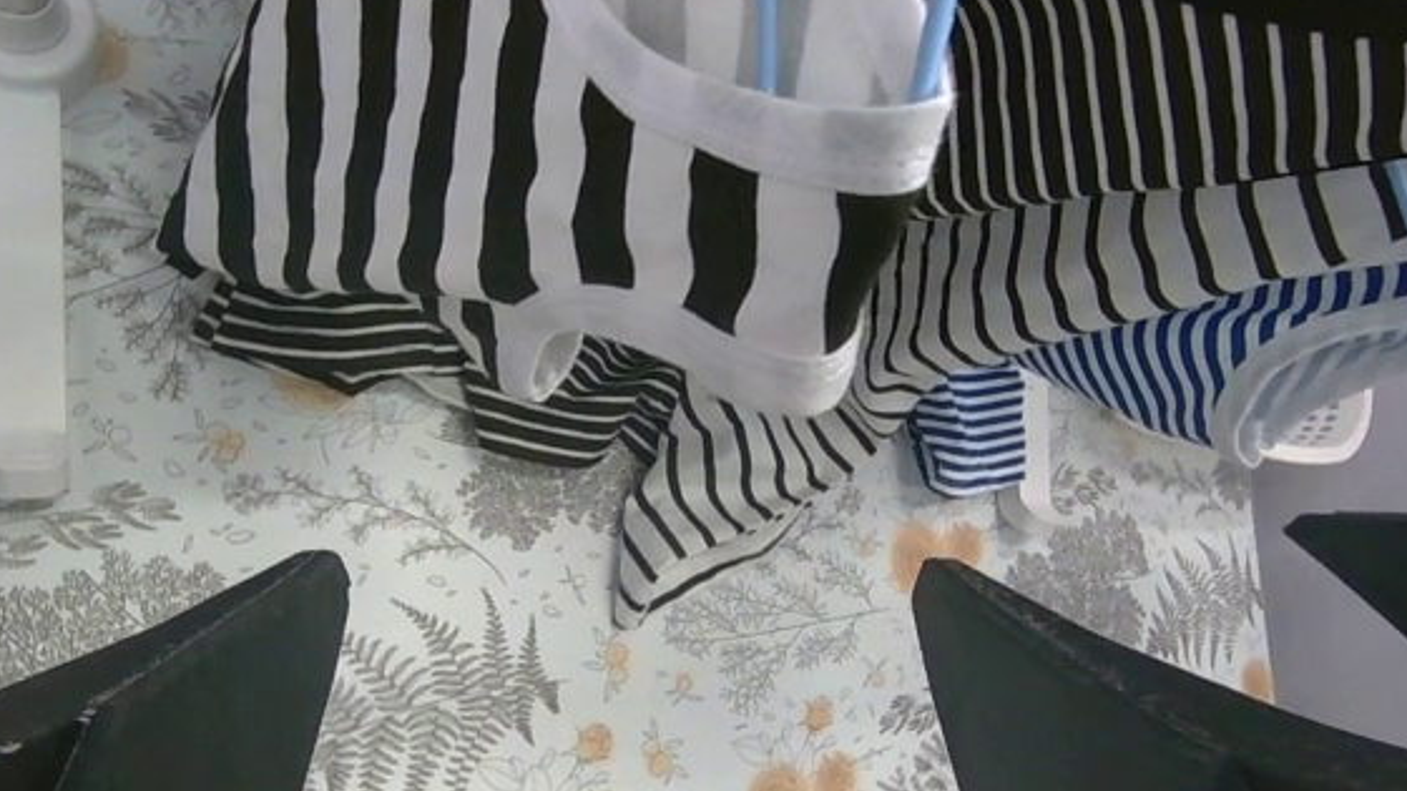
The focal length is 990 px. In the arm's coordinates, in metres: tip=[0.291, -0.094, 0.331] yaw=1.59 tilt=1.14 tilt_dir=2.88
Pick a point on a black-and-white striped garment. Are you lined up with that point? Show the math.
Black-and-white striped garment: pixel (491, 96)
Spot straight below the gripper: (256, 619)
Error right in the image ≈ 0.004 m
Error up in the image ≈ 0.120 m
Image right, in the arm's axes = (cos(yaw), sin(yaw)) = (cos(1.59), sin(1.59)) = (-0.019, 1.000)
Image up, in the arm's axes = (-sin(yaw), cos(yaw)) = (-1.000, -0.019)
Move = error right × image right + error up × image up = 0.004 × (-0.019, 1.000) + 0.120 × (-1.000, -0.019) = (-0.120, 0.002) m
New position = tip + move = (0.291, -0.094) + (-0.120, 0.002) = (0.171, -0.092) m
Distance to move = √((-0.120)² + 0.002²) = 0.120 m
Lined up (within 0.02 m)? 0.120 ≥ 0.02, so no
